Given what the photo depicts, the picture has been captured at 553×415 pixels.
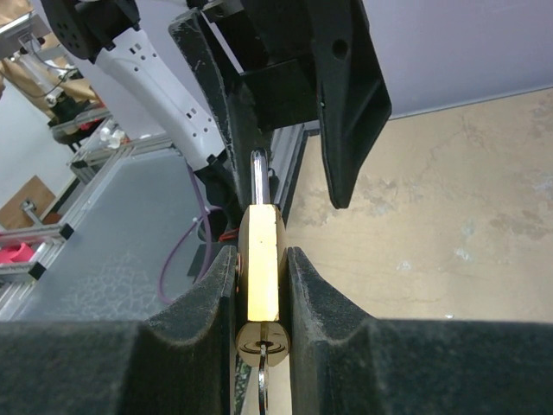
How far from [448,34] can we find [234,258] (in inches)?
26.97

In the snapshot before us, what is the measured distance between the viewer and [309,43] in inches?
8.52

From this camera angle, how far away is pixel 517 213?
0.472 meters

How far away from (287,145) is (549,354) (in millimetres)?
759

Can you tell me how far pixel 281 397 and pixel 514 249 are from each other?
1.044ft

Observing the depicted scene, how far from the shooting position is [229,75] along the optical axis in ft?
0.759

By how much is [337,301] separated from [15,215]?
3126mm

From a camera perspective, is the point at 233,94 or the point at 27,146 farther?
the point at 27,146

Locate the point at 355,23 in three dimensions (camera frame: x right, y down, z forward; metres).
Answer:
(0.041, -0.095, 0.195)

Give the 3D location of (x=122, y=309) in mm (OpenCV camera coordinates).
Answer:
(-251, 165, 600)

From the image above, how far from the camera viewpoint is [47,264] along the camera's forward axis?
31.00 inches

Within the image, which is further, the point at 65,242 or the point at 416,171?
the point at 65,242

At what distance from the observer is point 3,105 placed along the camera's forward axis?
2592mm

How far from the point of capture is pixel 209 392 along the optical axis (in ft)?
0.199

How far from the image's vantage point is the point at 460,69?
68.7 cm

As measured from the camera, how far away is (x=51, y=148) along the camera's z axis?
292.6 centimetres

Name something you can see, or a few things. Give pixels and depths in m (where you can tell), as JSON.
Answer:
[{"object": "brass padlock", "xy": [261, 285], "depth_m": 0.107}, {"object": "key", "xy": [262, 385]}]

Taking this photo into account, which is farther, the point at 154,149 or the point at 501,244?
the point at 154,149
